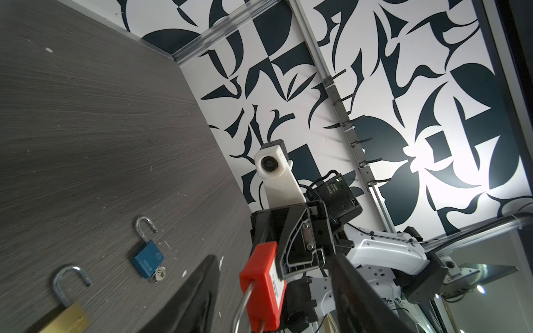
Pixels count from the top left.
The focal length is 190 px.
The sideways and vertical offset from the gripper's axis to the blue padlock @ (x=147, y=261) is 178 millimeters left and 155 millimeters down.
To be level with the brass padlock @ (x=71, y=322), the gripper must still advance 38 millimeters.
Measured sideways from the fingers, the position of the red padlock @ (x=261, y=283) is 7 millimeters left.
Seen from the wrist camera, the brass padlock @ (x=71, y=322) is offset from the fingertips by 197 millimeters left.
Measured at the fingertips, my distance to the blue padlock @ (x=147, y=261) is 264 millimeters.
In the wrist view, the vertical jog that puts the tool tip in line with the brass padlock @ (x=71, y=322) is 127 millimeters down.
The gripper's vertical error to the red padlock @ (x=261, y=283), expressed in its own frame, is 39 millimeters down.
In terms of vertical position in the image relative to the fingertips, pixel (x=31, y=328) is further down.
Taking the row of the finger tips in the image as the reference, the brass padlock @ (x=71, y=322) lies below it.
